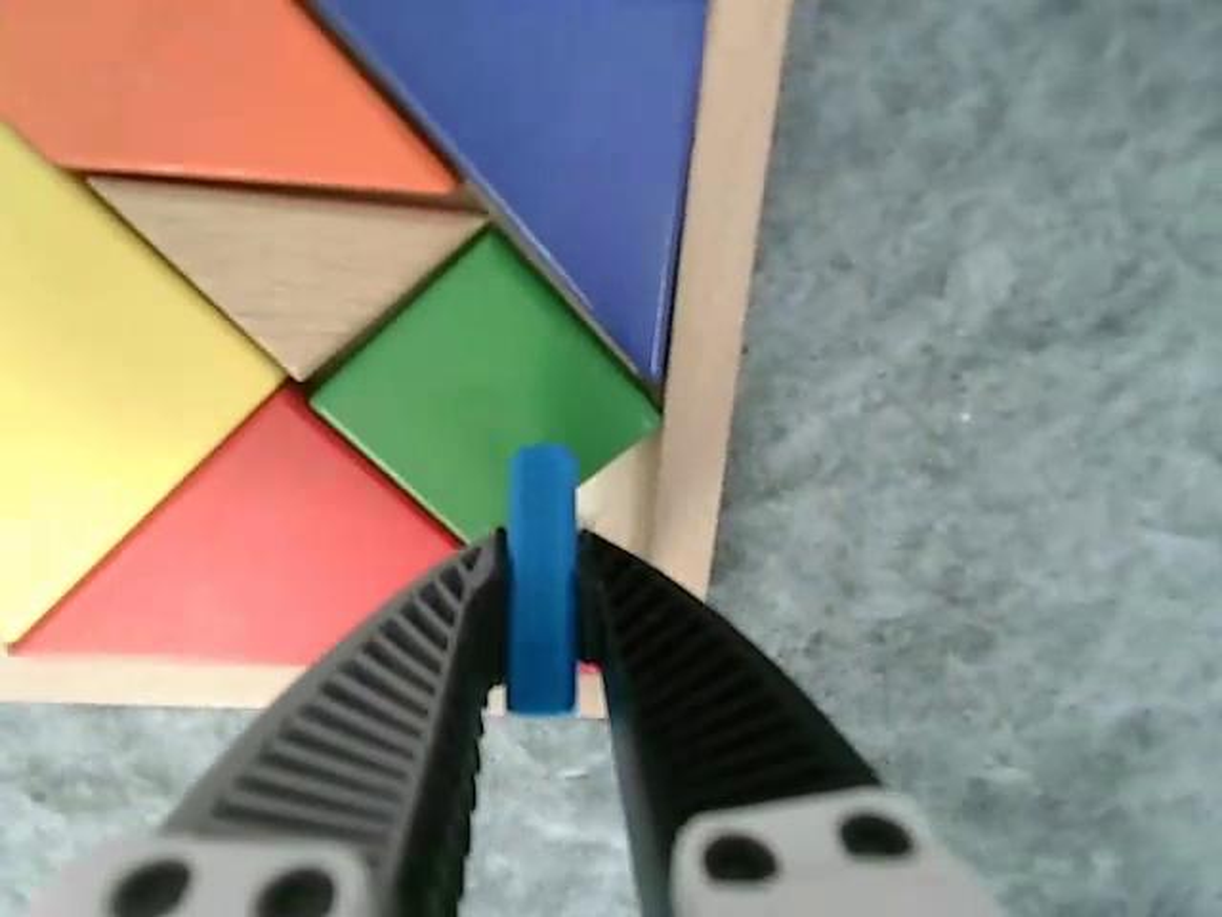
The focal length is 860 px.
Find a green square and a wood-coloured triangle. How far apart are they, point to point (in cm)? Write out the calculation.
Green square: pixel (485, 371), depth ~ 11.8 cm
Wood-coloured triangle: pixel (302, 268), depth ~ 11.4 cm
Difference in the image plane ~ 2.7 cm
Depth difference = 11.8 - 11.4 = 0.4 cm
Straight-line distance = sqrt(difference in the image plane**2 + depth difference**2) = sqrt(2.7**2 + 0.4**2) = 2.7 cm
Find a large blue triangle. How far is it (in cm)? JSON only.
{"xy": [558, 104], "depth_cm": 10.5}
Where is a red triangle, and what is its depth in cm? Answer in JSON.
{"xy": [287, 539], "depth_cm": 12.8}
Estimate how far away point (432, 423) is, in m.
0.120
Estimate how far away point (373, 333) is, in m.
0.117
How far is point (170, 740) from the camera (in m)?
0.157
